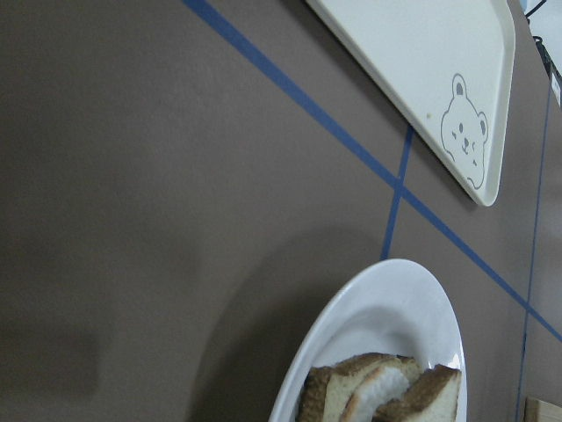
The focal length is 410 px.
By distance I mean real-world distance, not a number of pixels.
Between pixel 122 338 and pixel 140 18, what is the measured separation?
138 mm

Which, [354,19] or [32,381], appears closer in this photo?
[32,381]

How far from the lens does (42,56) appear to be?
0.495ft

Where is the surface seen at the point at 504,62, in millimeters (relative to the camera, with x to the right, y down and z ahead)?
(281, -190, 514)

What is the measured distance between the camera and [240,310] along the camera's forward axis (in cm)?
21.5

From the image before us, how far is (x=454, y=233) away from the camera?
40.9cm

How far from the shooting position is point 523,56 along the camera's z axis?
1.921 ft

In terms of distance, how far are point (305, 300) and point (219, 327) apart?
0.06 m

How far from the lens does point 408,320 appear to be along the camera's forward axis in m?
0.30

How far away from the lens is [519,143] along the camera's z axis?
56.5 centimetres

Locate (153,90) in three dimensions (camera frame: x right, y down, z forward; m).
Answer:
(-0.057, -0.055, 0.182)

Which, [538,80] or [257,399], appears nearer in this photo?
[257,399]

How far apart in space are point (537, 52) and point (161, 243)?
0.70 m

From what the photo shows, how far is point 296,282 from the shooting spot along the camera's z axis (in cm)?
24.5

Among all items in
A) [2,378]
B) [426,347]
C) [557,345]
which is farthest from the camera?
[557,345]

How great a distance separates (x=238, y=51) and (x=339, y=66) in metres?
0.09

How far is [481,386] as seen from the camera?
1.500 feet

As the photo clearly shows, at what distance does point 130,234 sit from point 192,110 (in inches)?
2.62

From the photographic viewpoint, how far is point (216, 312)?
0.20 metres

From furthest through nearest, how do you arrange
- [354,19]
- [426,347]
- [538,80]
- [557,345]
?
[557,345], [538,80], [426,347], [354,19]

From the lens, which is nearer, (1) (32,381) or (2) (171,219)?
(1) (32,381)

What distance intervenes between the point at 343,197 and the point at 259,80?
98mm

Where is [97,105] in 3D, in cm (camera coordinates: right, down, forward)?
(-7.4, -4.4, 16.5)
